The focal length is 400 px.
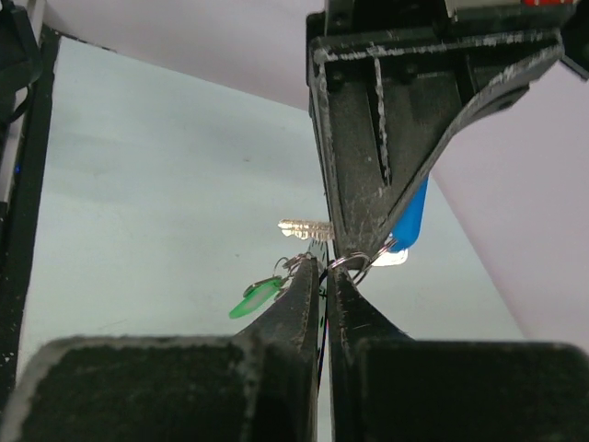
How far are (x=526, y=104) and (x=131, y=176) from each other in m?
0.682

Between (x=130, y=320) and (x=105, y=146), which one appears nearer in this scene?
(x=130, y=320)

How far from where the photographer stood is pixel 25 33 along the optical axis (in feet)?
1.070

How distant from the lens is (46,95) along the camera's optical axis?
48.5 cm

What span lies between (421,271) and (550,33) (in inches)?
20.29

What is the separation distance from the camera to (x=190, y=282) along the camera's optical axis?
42.1cm

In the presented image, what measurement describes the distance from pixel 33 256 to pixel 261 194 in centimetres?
27.4

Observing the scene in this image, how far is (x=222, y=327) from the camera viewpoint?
16.01 inches

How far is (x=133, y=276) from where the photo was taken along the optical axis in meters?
0.396

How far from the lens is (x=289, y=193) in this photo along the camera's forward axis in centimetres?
58.8

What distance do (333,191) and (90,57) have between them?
0.545 m

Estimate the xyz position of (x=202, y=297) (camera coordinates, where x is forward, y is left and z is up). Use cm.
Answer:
(41.7, 9.4, -7.9)

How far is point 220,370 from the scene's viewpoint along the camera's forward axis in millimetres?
33

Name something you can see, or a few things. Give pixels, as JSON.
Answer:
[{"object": "silver key", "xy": [306, 226]}, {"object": "green tag", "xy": [254, 298]}]

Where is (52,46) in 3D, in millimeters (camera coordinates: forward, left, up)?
(540, 314, 228)

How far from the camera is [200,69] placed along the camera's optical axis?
718 millimetres

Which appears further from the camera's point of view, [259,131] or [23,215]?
[259,131]

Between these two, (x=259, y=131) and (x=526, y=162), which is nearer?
(x=259, y=131)
